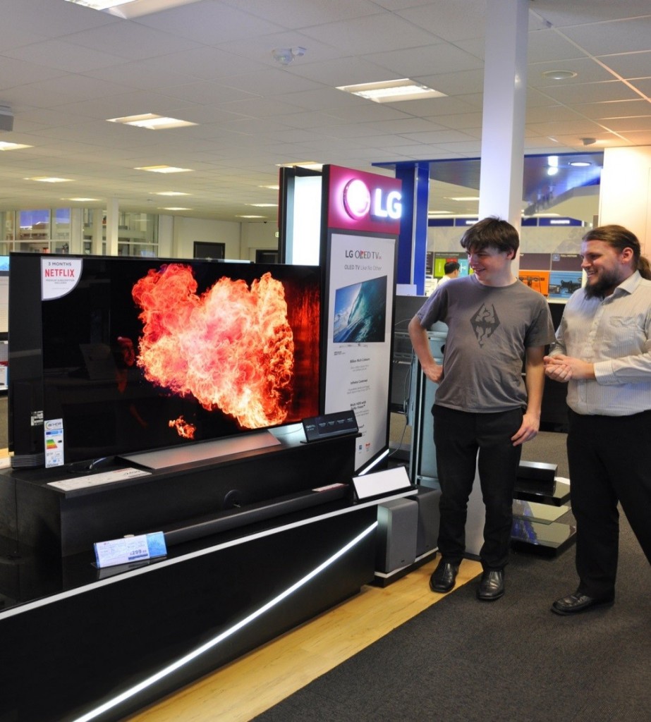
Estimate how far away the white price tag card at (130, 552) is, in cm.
221.7
